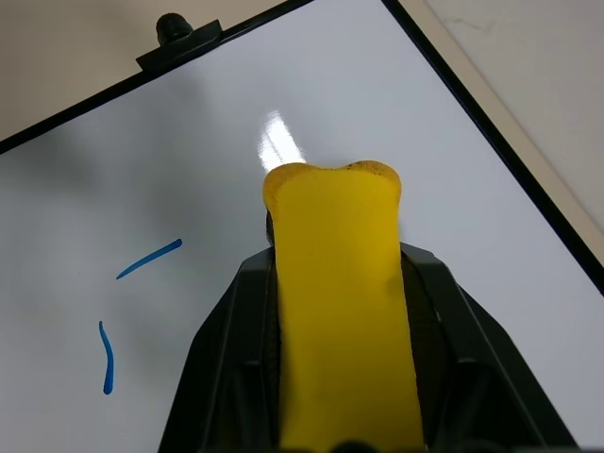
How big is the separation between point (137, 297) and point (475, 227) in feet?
0.353

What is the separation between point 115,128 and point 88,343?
0.074m

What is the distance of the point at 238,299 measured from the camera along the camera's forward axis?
0.244 feet

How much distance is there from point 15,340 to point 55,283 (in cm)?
2.1

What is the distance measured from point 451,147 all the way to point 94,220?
0.121 m

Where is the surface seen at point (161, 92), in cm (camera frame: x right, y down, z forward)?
(-4.9, -4.9, 13.5)

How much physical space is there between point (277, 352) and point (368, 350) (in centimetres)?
1.9

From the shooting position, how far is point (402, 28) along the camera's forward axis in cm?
13.4

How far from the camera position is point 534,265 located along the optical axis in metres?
0.108

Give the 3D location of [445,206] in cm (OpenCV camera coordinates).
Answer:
(4.5, -0.6, 11.3)

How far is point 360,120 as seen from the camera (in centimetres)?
12.5

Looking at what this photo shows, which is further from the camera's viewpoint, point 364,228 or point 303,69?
point 303,69

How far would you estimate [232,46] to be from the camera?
0.447 feet

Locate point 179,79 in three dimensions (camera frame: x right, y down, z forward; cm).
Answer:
(-4.3, -5.4, 13.5)

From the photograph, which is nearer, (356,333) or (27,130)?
(356,333)

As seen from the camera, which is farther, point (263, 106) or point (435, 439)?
point (263, 106)

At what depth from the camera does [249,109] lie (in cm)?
13.1

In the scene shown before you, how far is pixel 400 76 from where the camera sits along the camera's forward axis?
0.127m

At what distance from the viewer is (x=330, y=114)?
127 millimetres

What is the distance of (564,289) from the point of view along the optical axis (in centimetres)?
10.6

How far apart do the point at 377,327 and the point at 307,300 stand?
1.6cm
